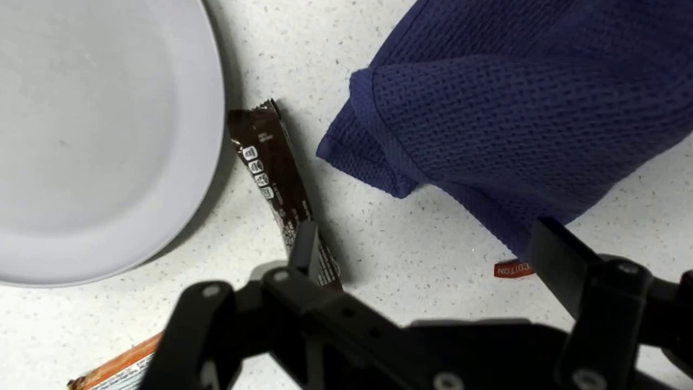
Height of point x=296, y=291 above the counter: 16.4 centimetres
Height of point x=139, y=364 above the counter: 2.5 centimetres
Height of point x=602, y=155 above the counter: 9.0 centimetres
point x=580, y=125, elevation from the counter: 9.3 centimetres
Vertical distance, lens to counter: 25.5 centimetres
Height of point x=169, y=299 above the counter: 0.0 centimetres
